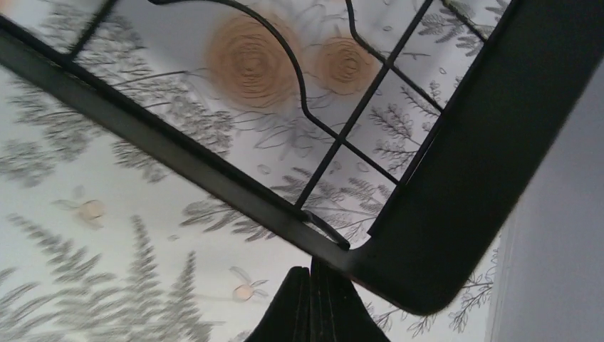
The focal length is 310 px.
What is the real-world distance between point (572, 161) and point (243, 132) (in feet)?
0.636

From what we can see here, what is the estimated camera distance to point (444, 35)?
15.2 cm

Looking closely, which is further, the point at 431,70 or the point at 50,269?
the point at 431,70

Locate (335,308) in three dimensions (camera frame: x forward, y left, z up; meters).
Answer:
(0.063, -0.007, -0.028)

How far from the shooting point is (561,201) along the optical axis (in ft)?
0.601

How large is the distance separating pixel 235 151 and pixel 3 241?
0.094 meters

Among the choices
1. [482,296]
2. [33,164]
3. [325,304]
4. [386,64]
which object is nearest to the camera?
[325,304]

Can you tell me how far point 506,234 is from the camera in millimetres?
176

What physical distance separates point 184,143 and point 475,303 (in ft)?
0.588

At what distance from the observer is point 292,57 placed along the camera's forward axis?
135 millimetres

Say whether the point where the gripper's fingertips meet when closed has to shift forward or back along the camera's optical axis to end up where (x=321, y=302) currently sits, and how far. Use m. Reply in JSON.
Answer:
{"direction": "back", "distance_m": 0.028}

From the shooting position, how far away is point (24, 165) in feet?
0.379

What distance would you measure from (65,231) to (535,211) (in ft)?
0.791

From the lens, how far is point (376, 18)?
14.3 cm

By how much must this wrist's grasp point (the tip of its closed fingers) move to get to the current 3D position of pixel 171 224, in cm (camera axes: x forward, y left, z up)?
(3.5, 5.9, 1.2)

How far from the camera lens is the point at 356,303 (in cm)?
6.3

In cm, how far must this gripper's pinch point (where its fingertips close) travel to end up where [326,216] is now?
5.4

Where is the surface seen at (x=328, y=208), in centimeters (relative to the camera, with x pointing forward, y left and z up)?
(14.7, -1.2, -1.7)

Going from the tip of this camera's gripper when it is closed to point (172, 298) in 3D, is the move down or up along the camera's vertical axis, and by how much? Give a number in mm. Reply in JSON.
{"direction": "down", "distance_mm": 21}

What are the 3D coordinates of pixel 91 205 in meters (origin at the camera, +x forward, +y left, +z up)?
(0.123, 0.086, -0.013)

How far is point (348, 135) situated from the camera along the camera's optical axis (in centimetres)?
14.6

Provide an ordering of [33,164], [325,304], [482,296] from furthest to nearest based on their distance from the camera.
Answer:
1. [482,296]
2. [33,164]
3. [325,304]

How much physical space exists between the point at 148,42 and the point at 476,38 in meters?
0.156

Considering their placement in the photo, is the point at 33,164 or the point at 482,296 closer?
the point at 33,164

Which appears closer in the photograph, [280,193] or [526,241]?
[280,193]

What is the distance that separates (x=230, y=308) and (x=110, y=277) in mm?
53

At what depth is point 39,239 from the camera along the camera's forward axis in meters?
0.119
